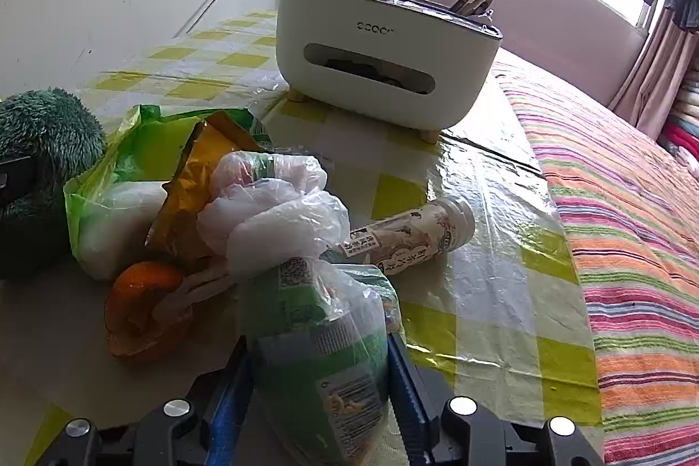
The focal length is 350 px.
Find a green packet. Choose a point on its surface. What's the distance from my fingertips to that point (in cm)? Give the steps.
Where the fingertips would meet: pixel (322, 350), depth ≈ 12.9 cm
Green packet: pixel (314, 328), depth ≈ 9.7 cm
Forward = object depth - fingertip depth = 9.7 - 12.9 = -3.2 cm
Right of the fingertips ≈ -0.3 cm
Down from the fingertips ≈ -1.6 cm
Distance = √(forward² + right² + down²) = √((-3.2)² + (-0.3)² + (-1.6)²) = 3.6 cm
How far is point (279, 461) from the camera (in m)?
0.114
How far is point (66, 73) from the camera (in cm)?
44.8
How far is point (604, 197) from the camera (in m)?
0.314
